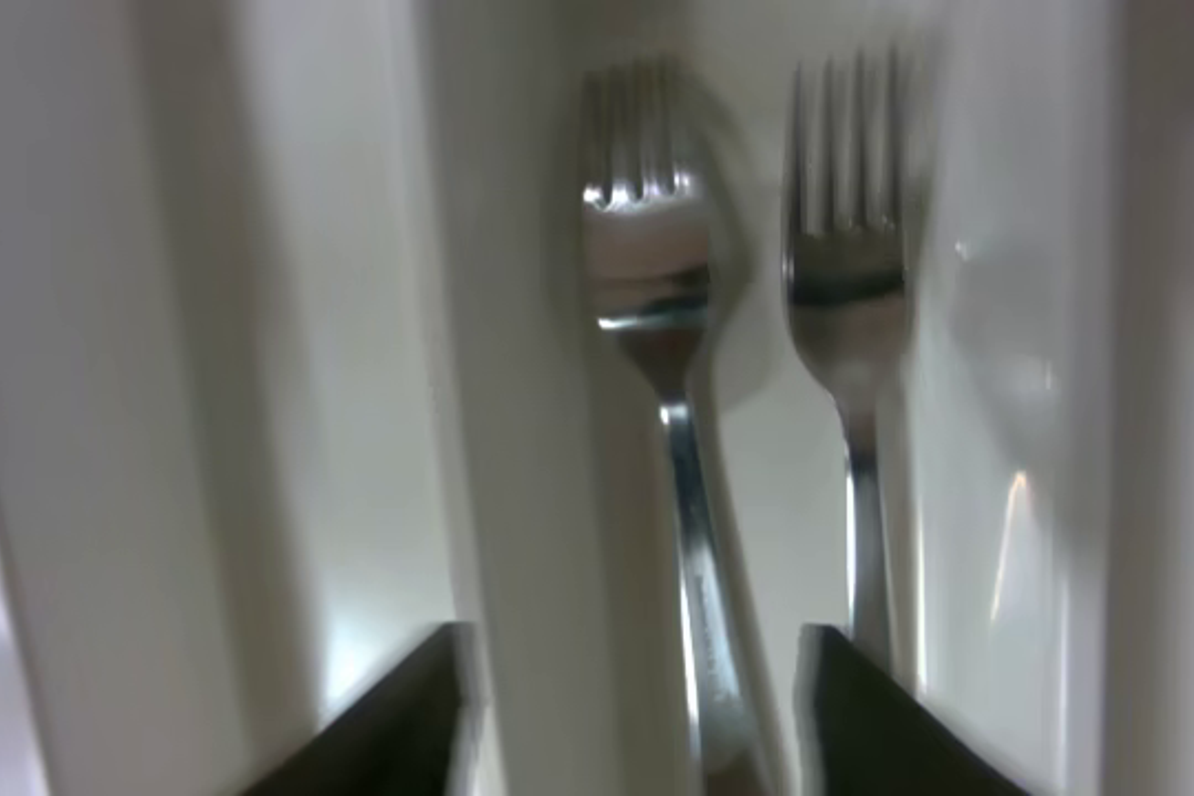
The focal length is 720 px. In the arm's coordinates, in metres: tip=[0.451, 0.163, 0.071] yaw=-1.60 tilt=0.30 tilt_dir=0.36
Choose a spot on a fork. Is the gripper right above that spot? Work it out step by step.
Fork: pixel (648, 211)
Spot straight below the gripper: (669, 496)
Error right in the picture ≈ -0.005 m
Error up in the picture ≈ 0.065 m
Picture right, in the arm's axes = (cos(yaw), sin(yaw)) = (cos(-1.60), sin(-1.60)) = (-0.029, -1.000)
Picture up, in the arm's axes = (-sin(yaw), cos(yaw)) = (1.000, -0.029)
Move = error right * picture right + error up * picture up = -0.005 * (-0.029, -1.000) + 0.065 * (1.000, -0.029) = (0.065, 0.003) m
Goal = tip + move = (0.451, 0.163) + (0.065, 0.003) = (0.516, 0.166) m
Distance to move = sqrt(0.065^2 + 0.003^2) = 0.065 m
Lined up (within 0.02 m)? 0.065 >= 0.02, so no
